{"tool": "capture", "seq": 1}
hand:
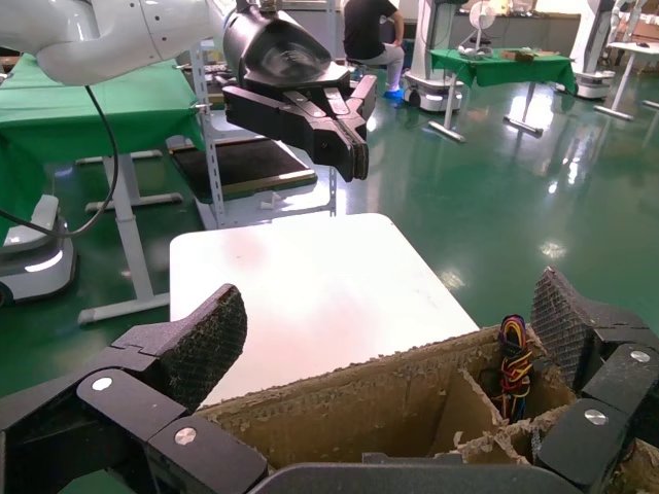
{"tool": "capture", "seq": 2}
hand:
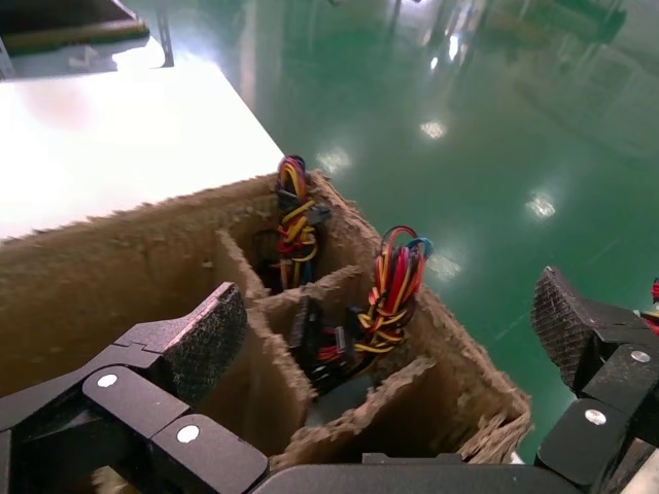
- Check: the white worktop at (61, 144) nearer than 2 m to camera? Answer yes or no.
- yes
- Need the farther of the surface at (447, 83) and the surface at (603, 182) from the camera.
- the surface at (447, 83)
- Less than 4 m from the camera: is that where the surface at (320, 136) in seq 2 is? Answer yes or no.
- yes
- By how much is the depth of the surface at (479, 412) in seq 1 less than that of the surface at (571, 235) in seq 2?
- 1.45 m
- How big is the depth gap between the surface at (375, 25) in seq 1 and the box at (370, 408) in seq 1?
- 4.22 m
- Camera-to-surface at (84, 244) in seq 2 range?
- 0.31 m
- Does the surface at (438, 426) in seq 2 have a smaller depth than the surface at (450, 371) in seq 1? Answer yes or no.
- yes
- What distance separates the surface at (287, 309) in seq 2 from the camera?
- 0.32 m
